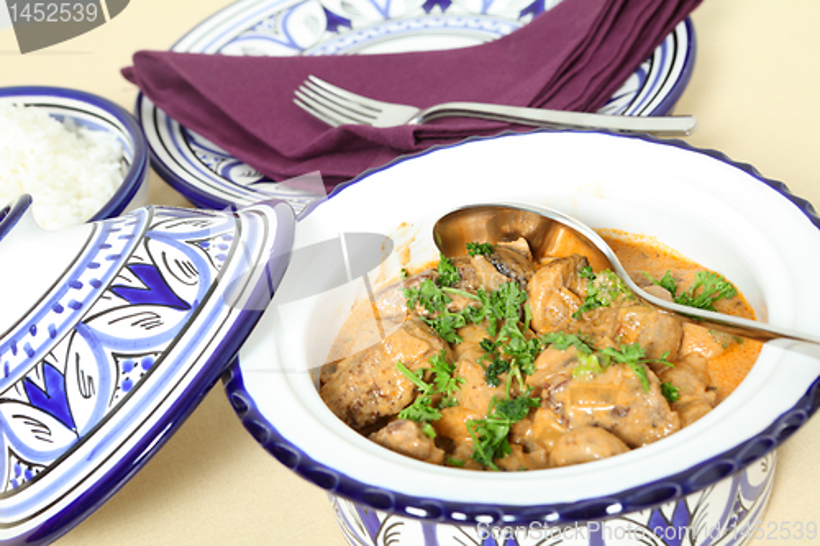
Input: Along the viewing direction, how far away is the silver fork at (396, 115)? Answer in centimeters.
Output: That's 53.9 centimeters.
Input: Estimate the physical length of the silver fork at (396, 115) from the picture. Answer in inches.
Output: It measures roughly 7.5 inches.
